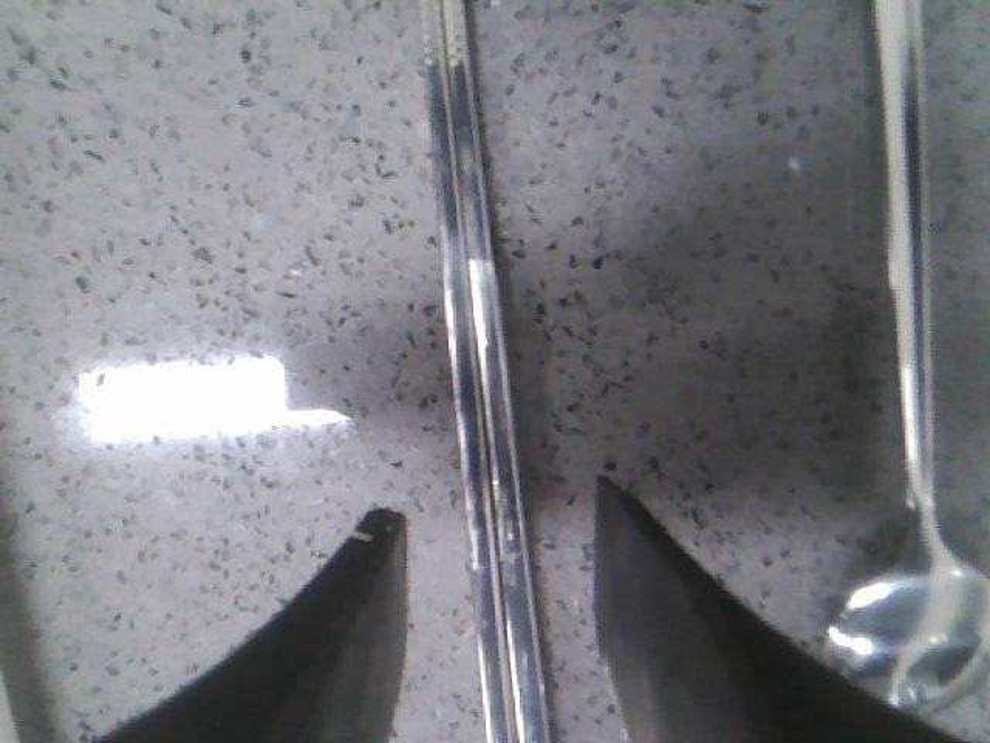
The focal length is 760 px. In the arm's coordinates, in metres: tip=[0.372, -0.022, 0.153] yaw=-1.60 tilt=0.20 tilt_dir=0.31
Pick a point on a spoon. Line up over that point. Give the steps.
Spoon: at (908, 635)
Where the gripper would land: (520, 477)
Gap right in the picture ≈ 0.080 m
Gap up in the picture ≈ -0.036 m
Picture right, in the arm's axes = (cos(yaw), sin(yaw)) = (cos(-1.60), sin(-1.60)) = (-0.029, -1.000)
Picture up, in the arm's axes = (-sin(yaw), cos(yaw)) = (1.000, -0.029)
Move = gap right × picture right + gap up × picture up = 0.080 × (-0.029, -1.000) + (-0.036) × (1.000, -0.029) = (-0.038, -0.079) m
Goal = tip + move = (0.372, -0.022) + (-0.038, -0.079) = (0.334, -0.101) m
Distance to move = √((-0.038)² + (-0.079)²) = 0.088 m
Lined up before moving (within 0.02 m)? 0.088 ≥ 0.02, so no
